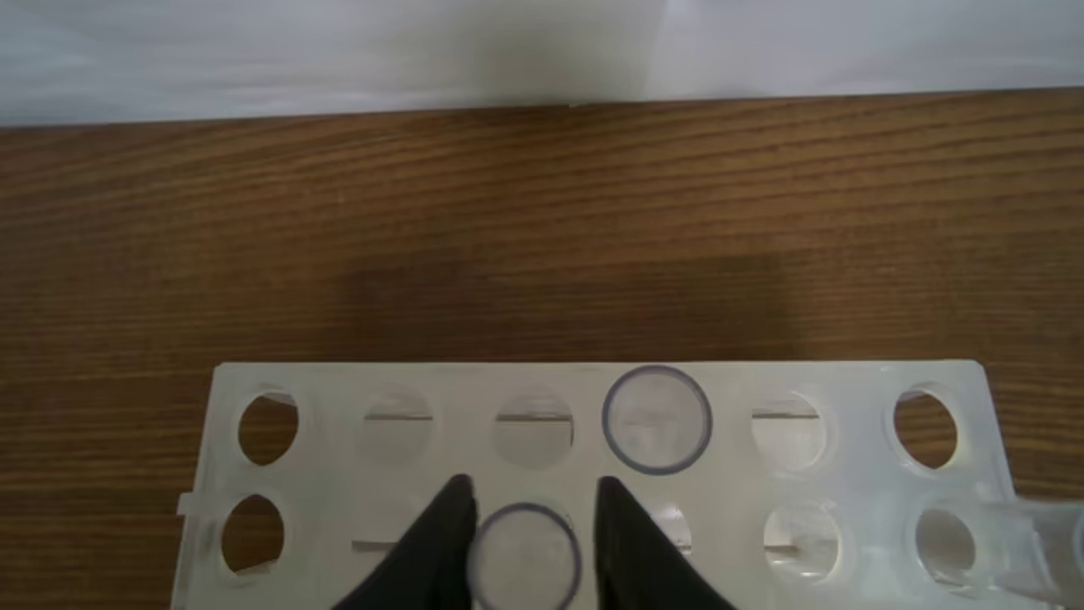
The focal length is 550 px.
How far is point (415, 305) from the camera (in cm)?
23.3
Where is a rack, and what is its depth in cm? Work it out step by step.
Location: (339, 393)
Opposite edges: (193, 484), (1012, 484)
Span in the image = 1012 - 193 = 819 px
Actual span ≈ 18.4 cm
Depth = focal length × actual span / span in the image = 550 × 18.4 / 819 = 12.4 cm
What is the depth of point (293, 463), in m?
0.126
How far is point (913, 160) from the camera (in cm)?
24.5
